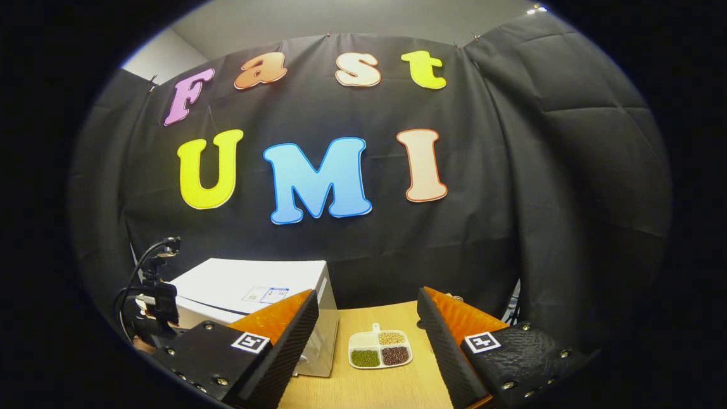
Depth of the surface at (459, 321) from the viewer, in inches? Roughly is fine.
3 inches
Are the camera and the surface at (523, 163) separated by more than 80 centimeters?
nope
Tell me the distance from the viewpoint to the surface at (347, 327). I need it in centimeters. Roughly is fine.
52 centimeters
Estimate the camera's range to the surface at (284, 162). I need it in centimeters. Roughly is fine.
65 centimeters
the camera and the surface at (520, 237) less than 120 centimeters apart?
yep
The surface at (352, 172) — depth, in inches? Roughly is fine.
27 inches
